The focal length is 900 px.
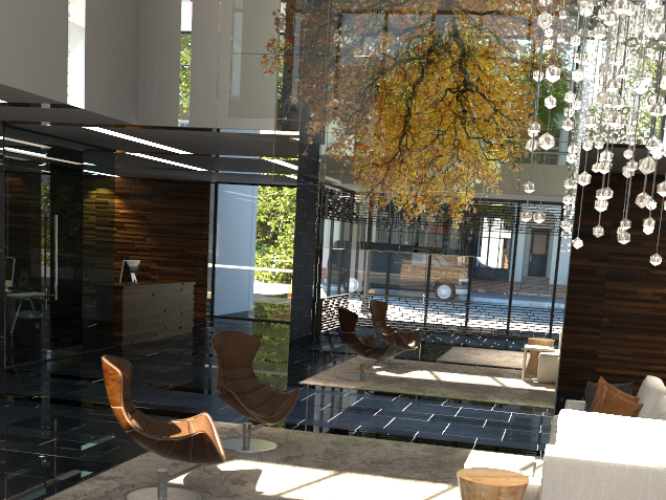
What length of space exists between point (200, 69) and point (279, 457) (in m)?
4.54

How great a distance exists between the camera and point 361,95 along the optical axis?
27.7ft

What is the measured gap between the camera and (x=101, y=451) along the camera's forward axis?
22.8 ft

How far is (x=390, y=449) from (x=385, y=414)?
166 cm

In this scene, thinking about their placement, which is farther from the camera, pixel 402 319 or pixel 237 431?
pixel 402 319

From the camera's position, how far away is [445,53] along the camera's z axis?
8268 mm

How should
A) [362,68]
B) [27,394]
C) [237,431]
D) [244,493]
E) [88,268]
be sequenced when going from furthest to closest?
[88,268]
[27,394]
[362,68]
[237,431]
[244,493]

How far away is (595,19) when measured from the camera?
8843 millimetres

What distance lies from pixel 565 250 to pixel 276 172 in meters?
2.88

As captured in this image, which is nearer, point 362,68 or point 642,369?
point 362,68

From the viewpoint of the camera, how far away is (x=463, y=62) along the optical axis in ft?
27.0

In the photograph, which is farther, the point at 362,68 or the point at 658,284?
the point at 658,284

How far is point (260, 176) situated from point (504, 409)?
8852 mm

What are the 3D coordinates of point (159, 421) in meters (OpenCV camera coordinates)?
(-1.15, 1.14, 5.94)

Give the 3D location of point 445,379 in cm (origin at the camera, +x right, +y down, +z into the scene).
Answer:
(115, 132, 915)

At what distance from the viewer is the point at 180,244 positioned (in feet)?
63.5

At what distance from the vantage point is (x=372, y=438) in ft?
26.0

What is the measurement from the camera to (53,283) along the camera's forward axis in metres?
11.8

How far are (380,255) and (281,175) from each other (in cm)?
139

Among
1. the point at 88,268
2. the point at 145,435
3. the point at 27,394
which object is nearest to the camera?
the point at 145,435

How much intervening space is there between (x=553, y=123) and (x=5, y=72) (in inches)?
180

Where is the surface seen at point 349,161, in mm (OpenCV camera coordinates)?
(151, -773, 8471)

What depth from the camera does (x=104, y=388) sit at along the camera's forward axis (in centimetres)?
981
